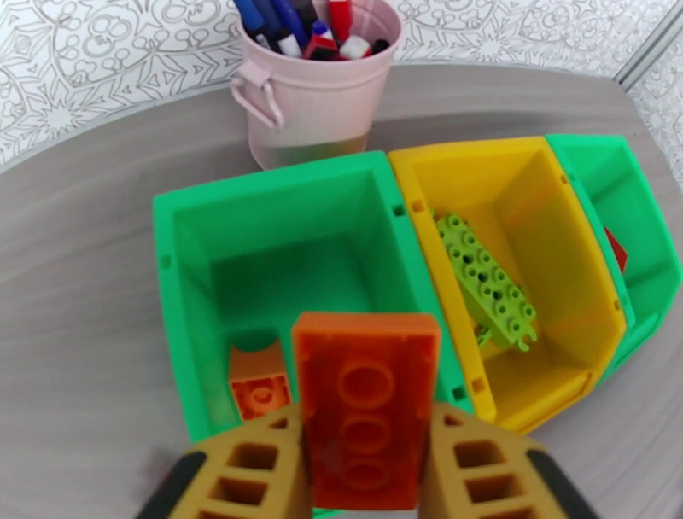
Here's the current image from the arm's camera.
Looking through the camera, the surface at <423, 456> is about 2.9 in away.
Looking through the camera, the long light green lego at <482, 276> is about 9.1 in away.
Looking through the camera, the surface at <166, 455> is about 6.7 in away.
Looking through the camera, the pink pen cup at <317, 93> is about 6.5 in away.
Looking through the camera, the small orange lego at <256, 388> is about 6.8 in away.
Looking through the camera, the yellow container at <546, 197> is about 8.4 in away.
